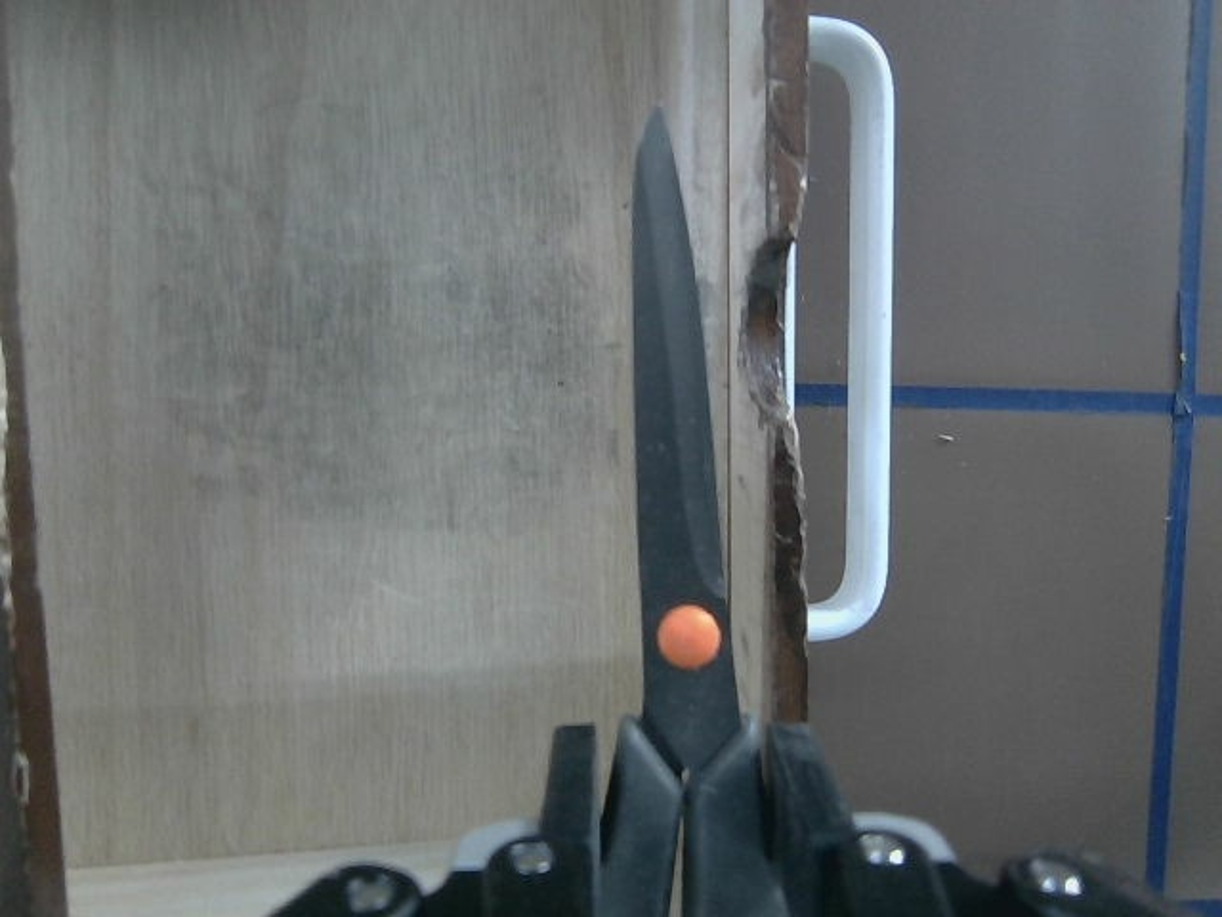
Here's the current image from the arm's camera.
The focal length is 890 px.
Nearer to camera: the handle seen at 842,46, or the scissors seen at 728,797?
The scissors
